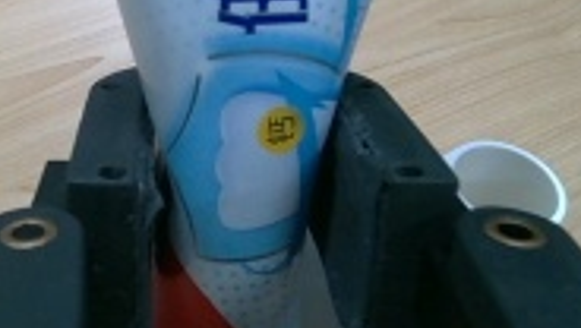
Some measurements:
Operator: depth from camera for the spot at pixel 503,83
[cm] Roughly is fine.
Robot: 31
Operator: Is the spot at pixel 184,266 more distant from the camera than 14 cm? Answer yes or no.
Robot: No.
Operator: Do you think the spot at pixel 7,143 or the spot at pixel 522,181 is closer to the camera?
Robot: spot at pixel 522,181
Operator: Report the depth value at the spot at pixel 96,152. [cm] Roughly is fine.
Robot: 8
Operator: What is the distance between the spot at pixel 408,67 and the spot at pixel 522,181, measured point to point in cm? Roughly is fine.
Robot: 17
